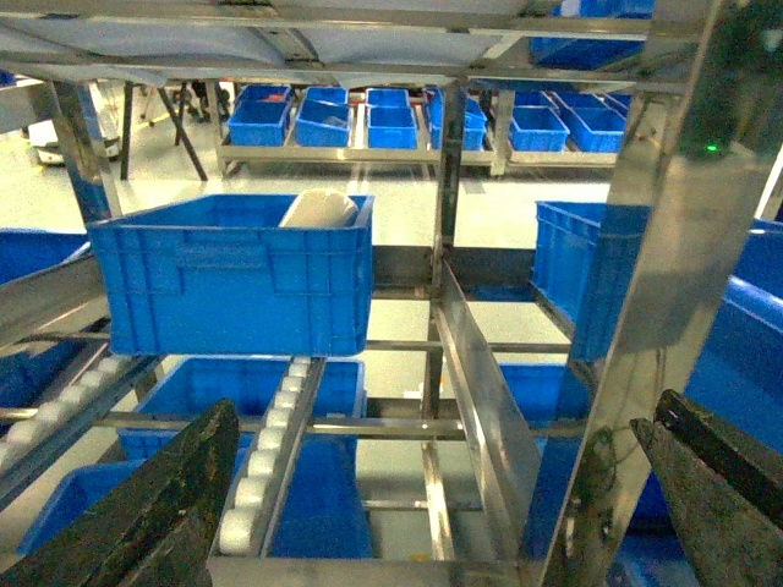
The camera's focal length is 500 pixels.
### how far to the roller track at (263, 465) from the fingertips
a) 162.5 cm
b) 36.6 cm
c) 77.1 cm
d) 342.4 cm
b)

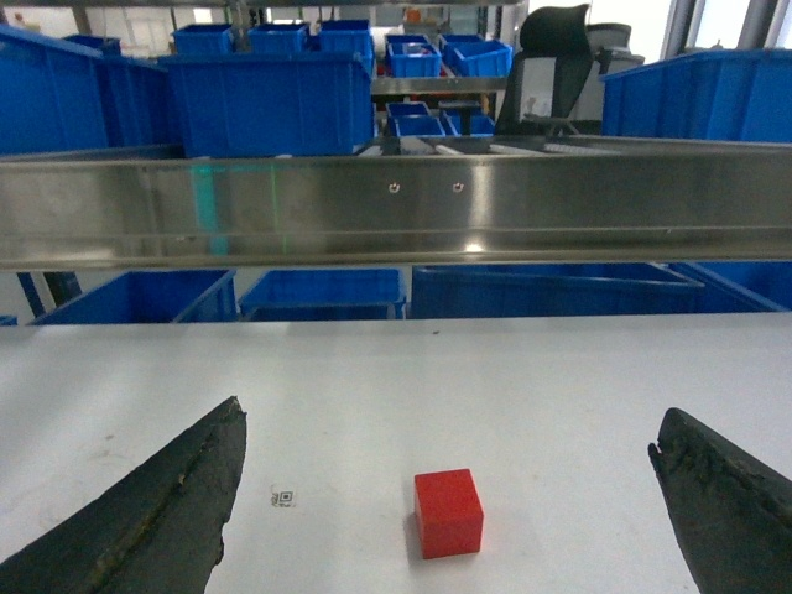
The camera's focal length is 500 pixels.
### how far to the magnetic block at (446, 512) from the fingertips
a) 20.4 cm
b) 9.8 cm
a)

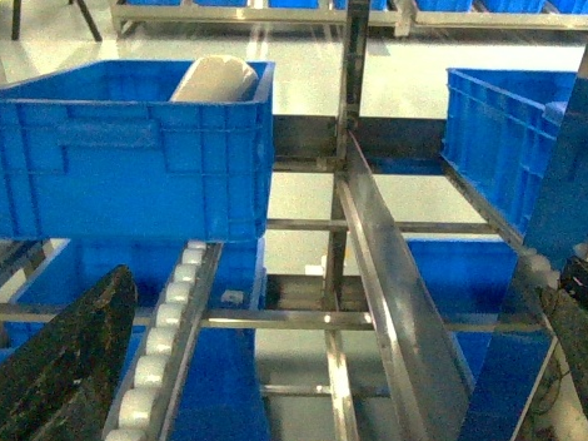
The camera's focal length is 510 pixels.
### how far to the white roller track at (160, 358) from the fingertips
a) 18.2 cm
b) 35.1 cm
b)

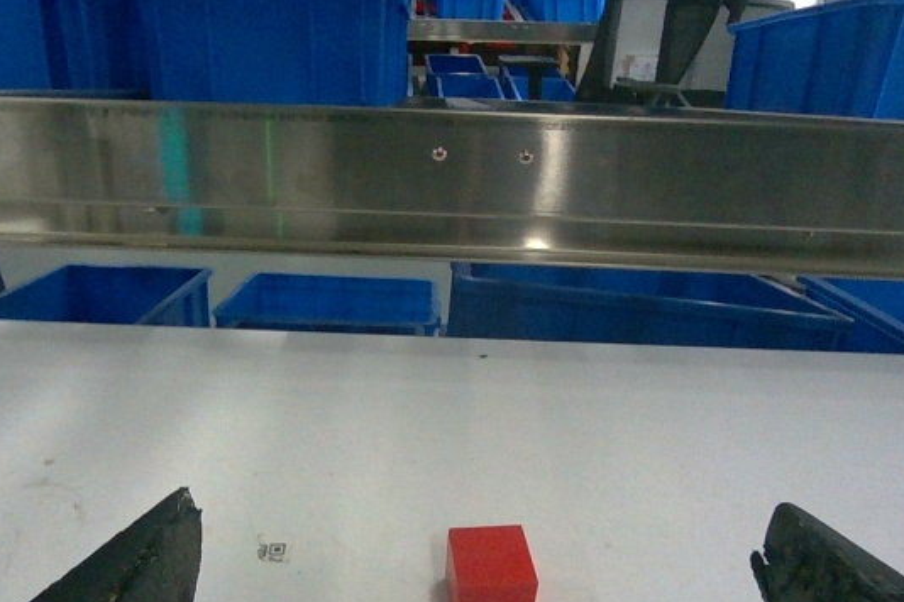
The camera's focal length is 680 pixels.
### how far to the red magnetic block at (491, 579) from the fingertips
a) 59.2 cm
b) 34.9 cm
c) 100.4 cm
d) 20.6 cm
d)

